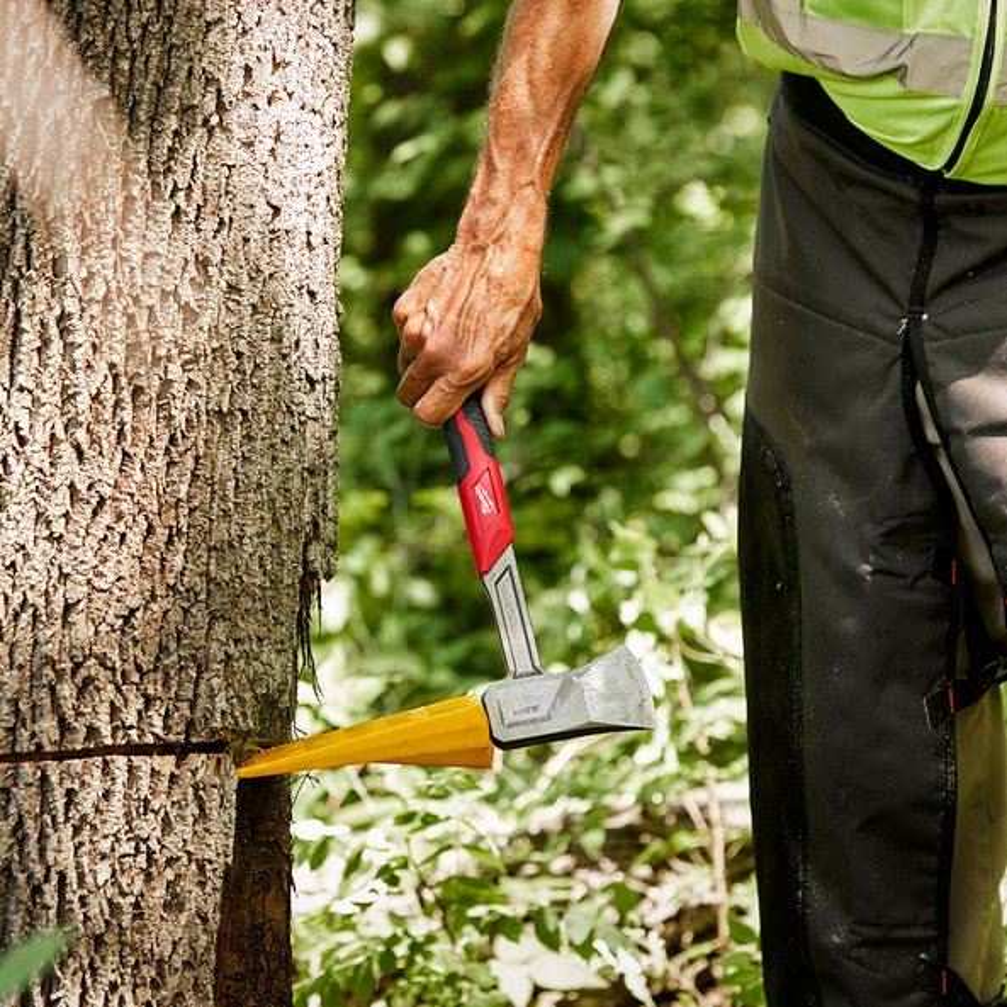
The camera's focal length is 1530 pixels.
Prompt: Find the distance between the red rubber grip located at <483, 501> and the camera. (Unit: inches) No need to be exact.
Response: 47 in.

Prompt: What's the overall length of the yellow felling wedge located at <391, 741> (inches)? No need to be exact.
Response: 7 in.

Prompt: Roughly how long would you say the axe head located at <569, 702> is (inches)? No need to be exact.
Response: 5 in.

